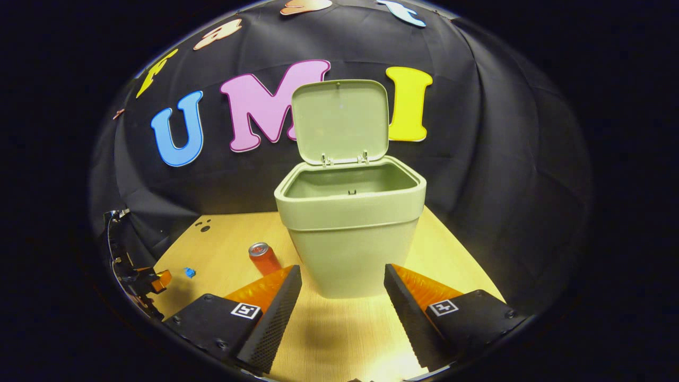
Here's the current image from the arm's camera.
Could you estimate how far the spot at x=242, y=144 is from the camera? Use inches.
20.2 inches
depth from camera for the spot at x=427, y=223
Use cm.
53.9 centimeters
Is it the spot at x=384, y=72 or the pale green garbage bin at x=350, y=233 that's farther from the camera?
the spot at x=384, y=72
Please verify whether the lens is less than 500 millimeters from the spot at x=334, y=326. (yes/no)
yes
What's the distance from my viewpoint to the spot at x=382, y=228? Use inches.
8.1 inches
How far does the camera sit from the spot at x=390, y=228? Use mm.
208 millimeters
